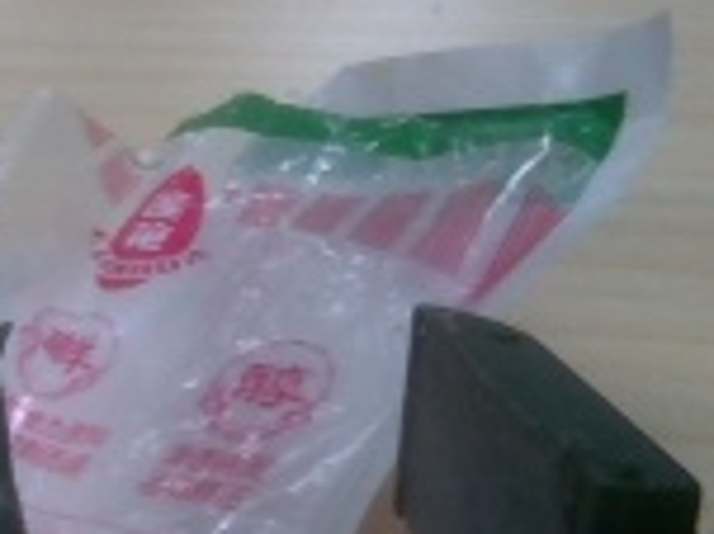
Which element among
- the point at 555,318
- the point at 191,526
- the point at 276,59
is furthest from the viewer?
the point at 276,59

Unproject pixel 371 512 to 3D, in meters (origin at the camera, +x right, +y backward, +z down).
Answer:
(0.002, -0.201, 0.047)

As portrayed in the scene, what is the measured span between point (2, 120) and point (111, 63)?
0.130 ft

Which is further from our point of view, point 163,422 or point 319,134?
point 319,134

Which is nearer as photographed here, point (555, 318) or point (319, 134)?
point (319, 134)

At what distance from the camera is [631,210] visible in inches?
10.36

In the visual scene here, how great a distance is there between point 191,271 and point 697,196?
0.144m

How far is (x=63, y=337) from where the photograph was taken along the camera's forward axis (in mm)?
162

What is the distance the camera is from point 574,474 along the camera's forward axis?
0.075 meters

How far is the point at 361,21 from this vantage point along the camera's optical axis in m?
0.325

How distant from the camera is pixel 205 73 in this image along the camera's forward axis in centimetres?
31.1

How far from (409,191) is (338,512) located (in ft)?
0.213

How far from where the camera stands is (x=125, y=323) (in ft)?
0.530

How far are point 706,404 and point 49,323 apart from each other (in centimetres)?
13.2

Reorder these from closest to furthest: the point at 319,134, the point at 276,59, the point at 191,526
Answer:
the point at 191,526
the point at 319,134
the point at 276,59

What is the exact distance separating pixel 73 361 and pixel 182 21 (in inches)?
7.75

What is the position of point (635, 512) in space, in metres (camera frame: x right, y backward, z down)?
(0.018, -0.074, 0.016)

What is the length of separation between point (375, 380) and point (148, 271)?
0.153 feet

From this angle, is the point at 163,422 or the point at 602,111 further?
the point at 602,111

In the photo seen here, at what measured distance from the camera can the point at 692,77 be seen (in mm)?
298

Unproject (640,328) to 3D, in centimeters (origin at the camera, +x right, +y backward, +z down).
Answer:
(5.7, -23.7, 1.3)

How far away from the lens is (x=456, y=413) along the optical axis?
9.2cm

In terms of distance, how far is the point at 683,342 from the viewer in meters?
0.234
